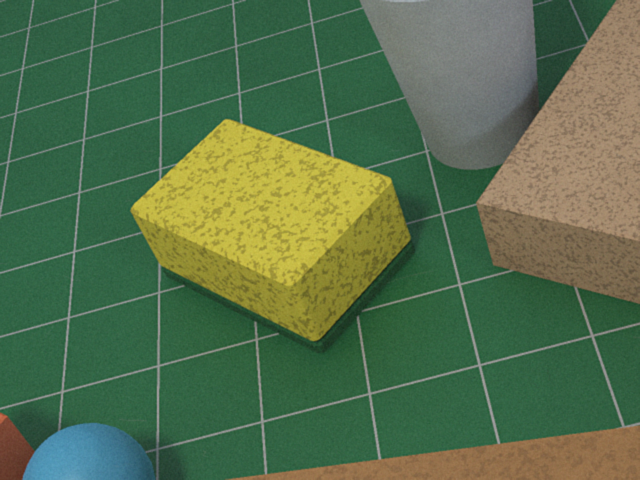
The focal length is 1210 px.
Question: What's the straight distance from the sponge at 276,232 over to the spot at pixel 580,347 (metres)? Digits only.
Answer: 0.111

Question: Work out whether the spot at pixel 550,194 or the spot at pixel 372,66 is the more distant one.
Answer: spot at pixel 372,66

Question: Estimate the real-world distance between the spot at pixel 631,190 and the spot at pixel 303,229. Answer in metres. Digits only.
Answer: 0.111

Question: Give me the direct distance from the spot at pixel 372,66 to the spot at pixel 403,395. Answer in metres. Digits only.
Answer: 0.188

